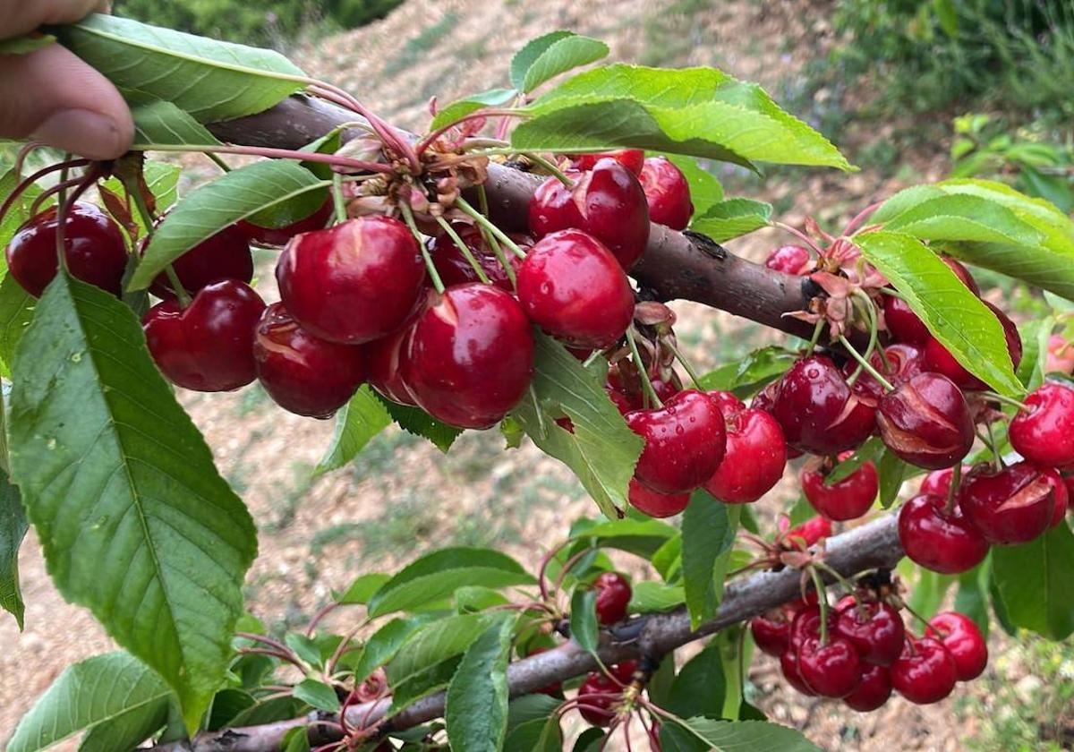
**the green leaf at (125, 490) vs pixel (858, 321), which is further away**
pixel (858, 321)

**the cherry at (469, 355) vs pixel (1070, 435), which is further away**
pixel (1070, 435)

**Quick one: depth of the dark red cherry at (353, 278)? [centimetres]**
about 25 cm

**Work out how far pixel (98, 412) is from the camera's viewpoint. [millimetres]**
about 258 mm

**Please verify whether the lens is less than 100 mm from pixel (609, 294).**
no

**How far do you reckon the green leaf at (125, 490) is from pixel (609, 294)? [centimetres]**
about 9 cm

